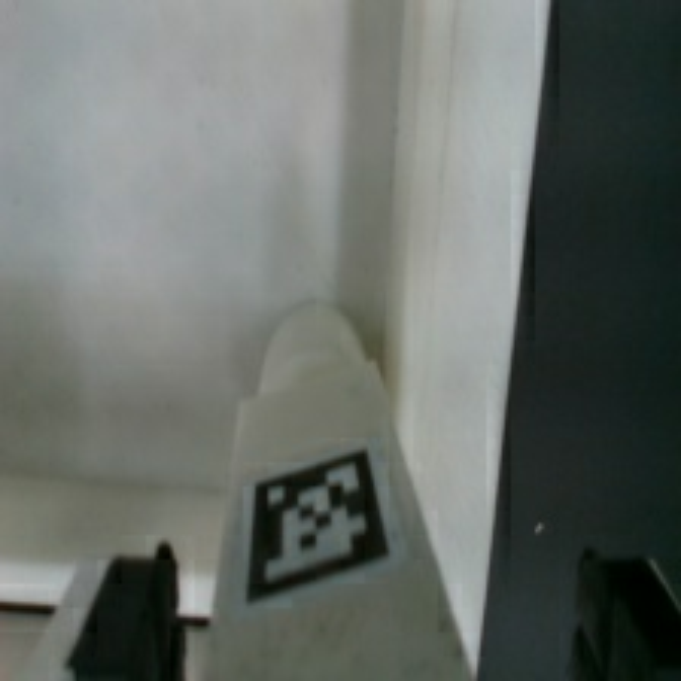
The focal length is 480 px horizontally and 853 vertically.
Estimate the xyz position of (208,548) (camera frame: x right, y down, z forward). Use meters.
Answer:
(-0.039, 0.034, 0.136)

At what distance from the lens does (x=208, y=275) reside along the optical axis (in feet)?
0.443

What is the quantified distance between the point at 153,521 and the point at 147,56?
0.073 meters

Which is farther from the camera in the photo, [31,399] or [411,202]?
[31,399]

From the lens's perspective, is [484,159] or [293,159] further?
[293,159]

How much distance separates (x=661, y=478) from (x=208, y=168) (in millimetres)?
153

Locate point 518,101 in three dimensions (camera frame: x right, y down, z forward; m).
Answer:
(0.038, -0.029, 0.107)

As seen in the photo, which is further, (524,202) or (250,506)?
(524,202)

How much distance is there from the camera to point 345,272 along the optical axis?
0.137 metres

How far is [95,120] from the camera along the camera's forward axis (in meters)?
0.126

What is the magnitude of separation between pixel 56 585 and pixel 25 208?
5.7 centimetres

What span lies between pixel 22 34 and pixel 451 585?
0.445 ft

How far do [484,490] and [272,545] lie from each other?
65 millimetres

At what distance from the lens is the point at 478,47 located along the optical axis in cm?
10.4

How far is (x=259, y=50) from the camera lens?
0.413 ft

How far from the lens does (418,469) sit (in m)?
0.120

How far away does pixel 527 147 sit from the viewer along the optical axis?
4.26 inches

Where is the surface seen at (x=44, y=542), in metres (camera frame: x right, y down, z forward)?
(-0.081, 0.031, 0.130)

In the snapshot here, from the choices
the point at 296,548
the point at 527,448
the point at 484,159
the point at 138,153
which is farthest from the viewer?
the point at 527,448

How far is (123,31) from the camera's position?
0.123 metres

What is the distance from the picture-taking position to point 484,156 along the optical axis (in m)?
0.108

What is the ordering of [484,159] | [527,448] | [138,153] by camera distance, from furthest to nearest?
[527,448] > [138,153] > [484,159]
